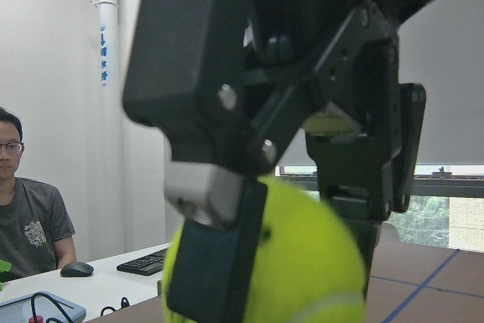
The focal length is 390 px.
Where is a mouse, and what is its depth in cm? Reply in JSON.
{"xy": [77, 269], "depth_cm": 126.2}
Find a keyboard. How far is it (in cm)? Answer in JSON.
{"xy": [144, 262], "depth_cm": 135.8}
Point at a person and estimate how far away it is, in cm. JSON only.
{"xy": [6, 226], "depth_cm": 146.1}
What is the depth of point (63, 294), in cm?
109.1
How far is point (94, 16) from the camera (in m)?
2.700
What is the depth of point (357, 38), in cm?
12.3
